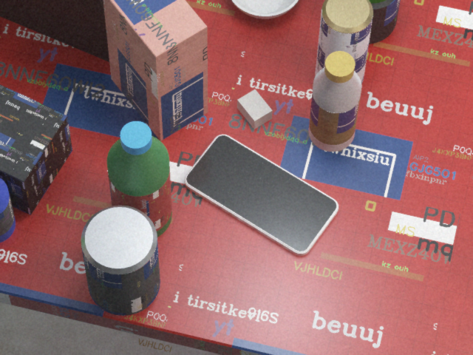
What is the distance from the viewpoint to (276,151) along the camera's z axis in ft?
5.91

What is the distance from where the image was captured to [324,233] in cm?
175.8

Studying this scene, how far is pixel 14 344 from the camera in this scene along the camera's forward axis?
2.37 meters

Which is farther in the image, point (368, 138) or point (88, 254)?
point (368, 138)

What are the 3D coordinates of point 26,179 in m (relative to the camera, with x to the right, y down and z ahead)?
(-0.212, 0.002, 1.700)

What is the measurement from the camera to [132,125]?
1.62m

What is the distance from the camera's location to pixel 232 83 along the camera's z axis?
72.48 inches

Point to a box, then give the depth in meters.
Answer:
(159, 61), 1.666 meters

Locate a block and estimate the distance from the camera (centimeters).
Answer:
(254, 109), 180.6 centimeters

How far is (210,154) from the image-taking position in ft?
5.87

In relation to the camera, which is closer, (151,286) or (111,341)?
(151,286)

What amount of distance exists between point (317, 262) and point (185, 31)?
27.9 cm

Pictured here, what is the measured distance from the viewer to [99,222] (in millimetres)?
1638

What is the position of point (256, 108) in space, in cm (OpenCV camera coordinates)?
(2.1, -7.4, 180.7)

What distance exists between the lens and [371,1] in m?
1.79

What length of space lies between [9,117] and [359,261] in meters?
0.39

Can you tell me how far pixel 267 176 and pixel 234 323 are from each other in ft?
0.55

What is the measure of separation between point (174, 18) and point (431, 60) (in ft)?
1.09

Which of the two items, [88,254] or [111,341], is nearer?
[88,254]
